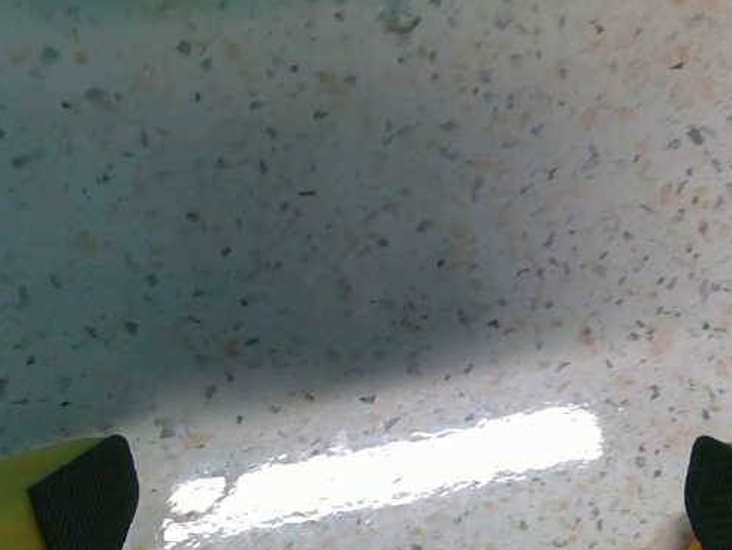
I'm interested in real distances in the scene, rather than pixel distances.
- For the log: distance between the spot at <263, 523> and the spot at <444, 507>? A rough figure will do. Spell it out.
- Four centimetres
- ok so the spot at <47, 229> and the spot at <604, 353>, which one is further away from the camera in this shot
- The spot at <604, 353>
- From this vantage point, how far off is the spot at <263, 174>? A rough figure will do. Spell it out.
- Eleven centimetres
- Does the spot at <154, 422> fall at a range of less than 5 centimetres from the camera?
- No
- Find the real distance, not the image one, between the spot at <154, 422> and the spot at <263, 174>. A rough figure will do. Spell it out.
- Five centimetres
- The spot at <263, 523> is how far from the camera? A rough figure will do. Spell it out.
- Twelve centimetres
